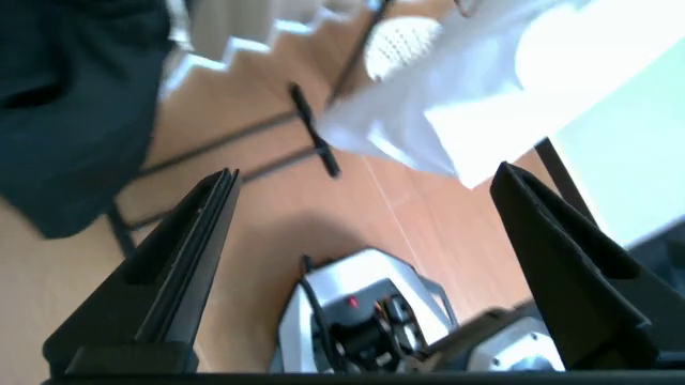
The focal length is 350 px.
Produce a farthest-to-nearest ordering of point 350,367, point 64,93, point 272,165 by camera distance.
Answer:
1. point 272,165
2. point 350,367
3. point 64,93

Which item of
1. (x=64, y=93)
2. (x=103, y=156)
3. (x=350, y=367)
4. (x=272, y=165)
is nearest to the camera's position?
(x=64, y=93)

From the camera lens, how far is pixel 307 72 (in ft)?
4.687

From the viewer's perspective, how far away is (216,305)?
116.6 centimetres

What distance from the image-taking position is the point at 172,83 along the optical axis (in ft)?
4.168

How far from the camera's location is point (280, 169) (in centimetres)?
131.5

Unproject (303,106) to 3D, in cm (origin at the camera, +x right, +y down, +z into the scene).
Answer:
(-13.6, -32.4, 135.9)

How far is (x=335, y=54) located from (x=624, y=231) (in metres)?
1.440

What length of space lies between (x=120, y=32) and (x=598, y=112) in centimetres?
161.4

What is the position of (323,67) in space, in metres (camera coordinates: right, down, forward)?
(-0.062, -0.506, 1.452)

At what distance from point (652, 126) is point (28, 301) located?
2126mm

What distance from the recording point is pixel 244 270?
1.211 meters

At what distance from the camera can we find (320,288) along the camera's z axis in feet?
3.330

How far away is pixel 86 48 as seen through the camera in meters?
0.322

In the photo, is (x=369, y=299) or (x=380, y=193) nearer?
(x=369, y=299)

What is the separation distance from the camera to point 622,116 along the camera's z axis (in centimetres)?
129.8

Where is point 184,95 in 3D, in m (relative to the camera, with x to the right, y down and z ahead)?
(-0.564, -0.345, 1.280)

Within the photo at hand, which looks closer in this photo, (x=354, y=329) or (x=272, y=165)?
(x=354, y=329)

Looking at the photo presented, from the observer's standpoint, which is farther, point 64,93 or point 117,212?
point 117,212

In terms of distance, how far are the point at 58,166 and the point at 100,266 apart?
34.61 inches

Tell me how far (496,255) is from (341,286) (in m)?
0.792

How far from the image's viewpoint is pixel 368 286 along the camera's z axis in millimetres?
1060

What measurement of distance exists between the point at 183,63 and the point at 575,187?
67.91 inches
